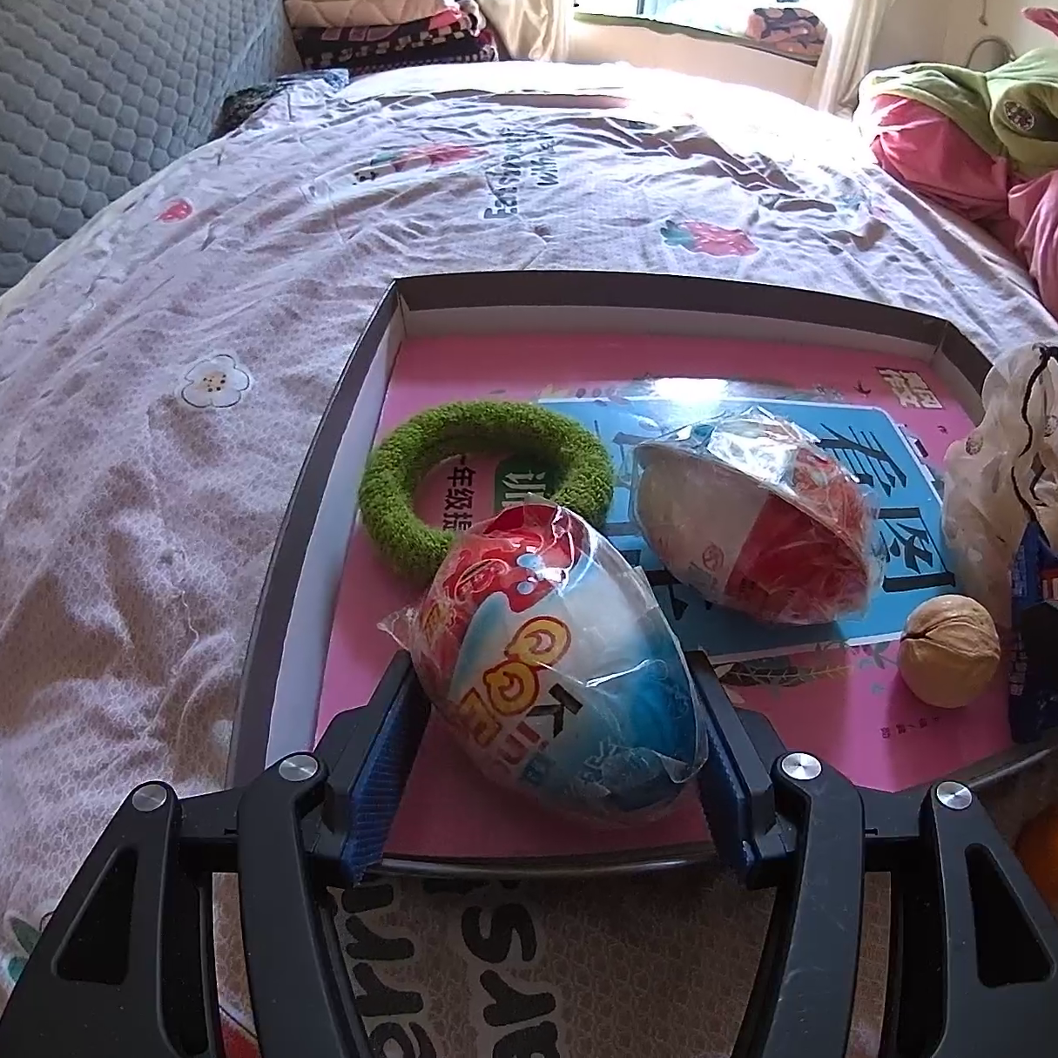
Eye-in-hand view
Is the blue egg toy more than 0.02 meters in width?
Yes.
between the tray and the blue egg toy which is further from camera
The tray is further.
